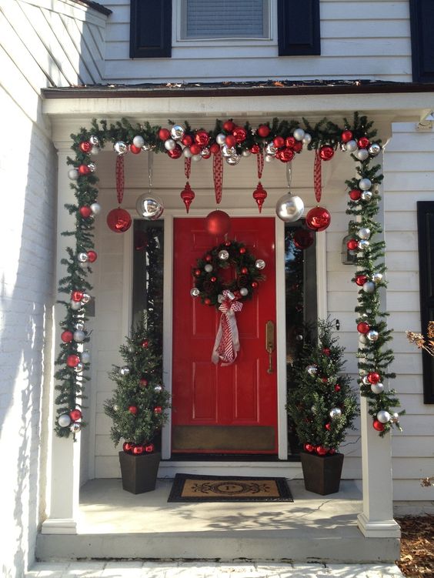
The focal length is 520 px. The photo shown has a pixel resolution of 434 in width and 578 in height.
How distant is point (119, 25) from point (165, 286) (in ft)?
8.22

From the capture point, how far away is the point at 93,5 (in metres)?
4.52

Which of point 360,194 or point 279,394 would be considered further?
point 279,394

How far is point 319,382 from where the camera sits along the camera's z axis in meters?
4.07

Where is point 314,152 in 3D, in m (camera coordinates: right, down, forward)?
(0.78, -1.09, 4.18)

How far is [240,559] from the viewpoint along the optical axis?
10.7ft

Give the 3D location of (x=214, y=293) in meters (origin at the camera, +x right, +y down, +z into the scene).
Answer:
(-0.02, 0.04, 4.64)

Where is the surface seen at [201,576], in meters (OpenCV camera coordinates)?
(-0.09, 1.70, 3.08)

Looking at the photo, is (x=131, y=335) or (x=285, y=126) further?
(x=131, y=335)

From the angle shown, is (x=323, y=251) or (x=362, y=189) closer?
(x=362, y=189)

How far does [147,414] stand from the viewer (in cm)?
399

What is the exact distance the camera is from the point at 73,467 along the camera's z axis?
3305 millimetres

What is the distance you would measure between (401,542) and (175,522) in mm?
1668

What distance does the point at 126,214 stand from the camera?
3705 mm

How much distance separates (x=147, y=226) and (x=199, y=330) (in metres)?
1.08

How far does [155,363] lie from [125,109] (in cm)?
195

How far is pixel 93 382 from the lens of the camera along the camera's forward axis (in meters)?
4.58

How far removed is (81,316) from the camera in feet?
11.1

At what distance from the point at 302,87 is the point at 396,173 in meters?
1.75

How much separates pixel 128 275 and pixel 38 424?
5.64ft

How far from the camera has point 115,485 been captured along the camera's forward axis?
14.0 feet
